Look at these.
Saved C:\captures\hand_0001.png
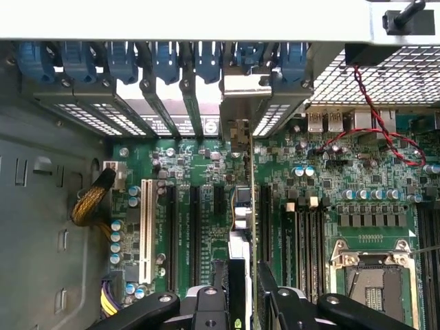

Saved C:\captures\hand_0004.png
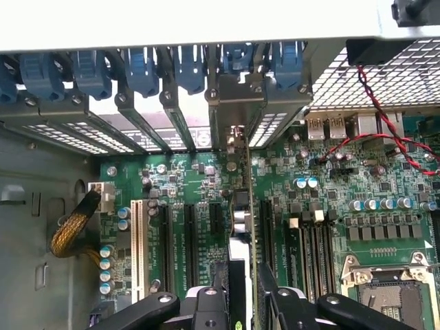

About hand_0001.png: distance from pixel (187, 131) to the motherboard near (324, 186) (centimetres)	13
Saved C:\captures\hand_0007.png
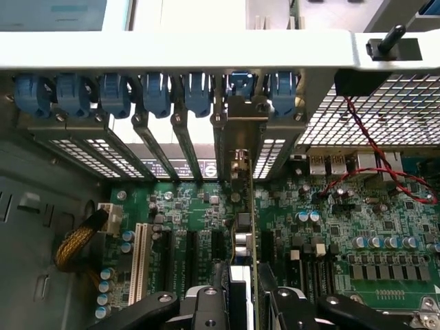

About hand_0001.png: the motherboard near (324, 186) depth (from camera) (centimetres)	24
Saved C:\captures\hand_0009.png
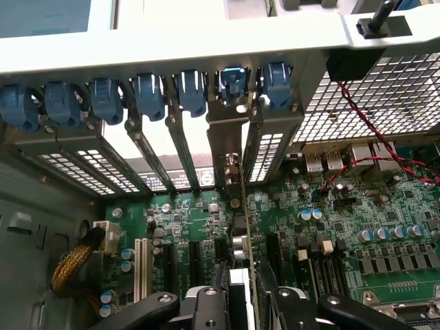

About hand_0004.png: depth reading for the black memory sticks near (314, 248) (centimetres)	22
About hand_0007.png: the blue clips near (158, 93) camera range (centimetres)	13
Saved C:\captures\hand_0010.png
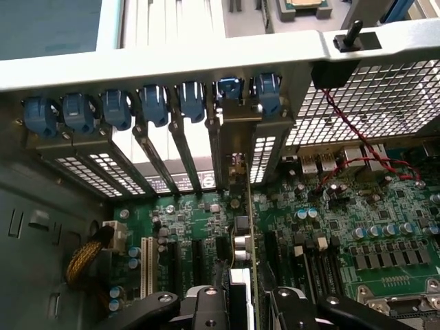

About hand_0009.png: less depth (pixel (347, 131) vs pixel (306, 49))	pixel (306, 49)
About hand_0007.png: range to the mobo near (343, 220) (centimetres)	23
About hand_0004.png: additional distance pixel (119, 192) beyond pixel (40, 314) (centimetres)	7
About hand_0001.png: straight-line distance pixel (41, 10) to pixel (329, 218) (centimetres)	24
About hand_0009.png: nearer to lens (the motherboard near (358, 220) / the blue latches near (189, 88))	blue latches
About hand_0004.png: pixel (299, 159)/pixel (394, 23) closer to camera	pixel (394, 23)
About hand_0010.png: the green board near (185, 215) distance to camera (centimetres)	24
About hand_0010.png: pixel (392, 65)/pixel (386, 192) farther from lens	pixel (386, 192)
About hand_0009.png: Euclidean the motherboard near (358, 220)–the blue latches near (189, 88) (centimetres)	18
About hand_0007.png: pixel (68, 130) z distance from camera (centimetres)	14
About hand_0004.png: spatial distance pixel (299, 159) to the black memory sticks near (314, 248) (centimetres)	7
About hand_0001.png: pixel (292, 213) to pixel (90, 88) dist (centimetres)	18
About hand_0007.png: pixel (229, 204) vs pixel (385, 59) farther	pixel (229, 204)
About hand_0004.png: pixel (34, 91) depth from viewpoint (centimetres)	11
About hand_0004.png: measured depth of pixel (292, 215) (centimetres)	22
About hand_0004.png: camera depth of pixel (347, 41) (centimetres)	11
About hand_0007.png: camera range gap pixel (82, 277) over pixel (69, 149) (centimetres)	4
